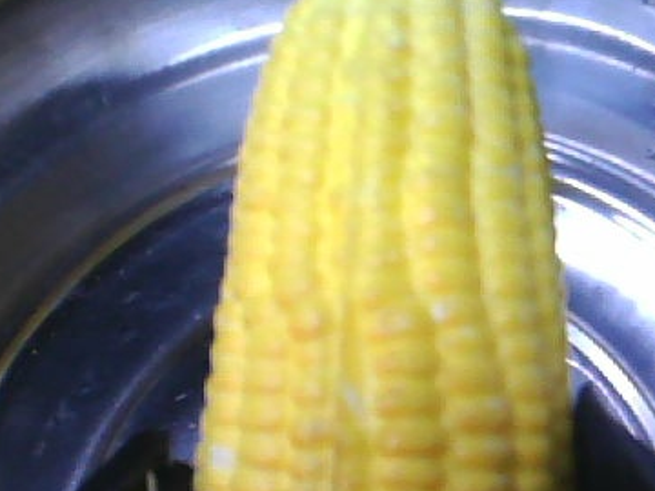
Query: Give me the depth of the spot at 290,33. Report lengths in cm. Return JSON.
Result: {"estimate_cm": 10.5}
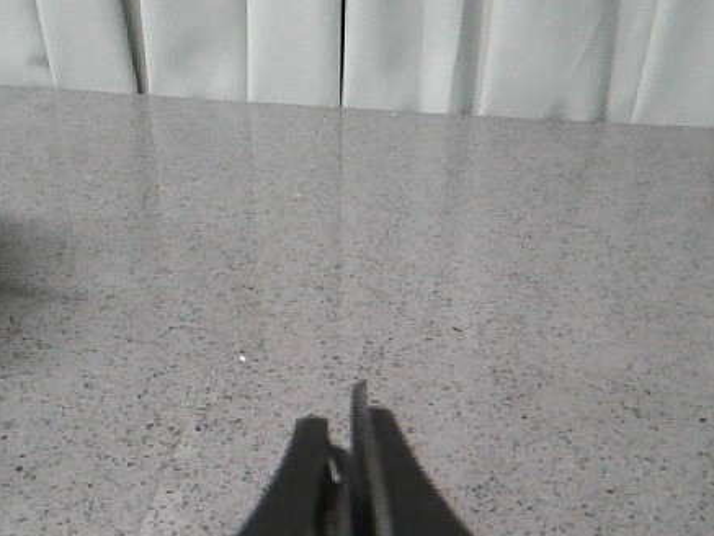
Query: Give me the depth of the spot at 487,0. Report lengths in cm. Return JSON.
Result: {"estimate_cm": 70.9}
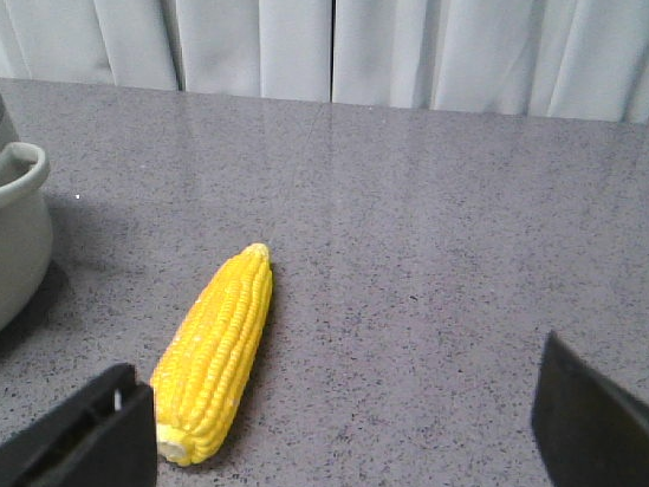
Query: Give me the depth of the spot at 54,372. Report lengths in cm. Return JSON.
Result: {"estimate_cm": 38.0}
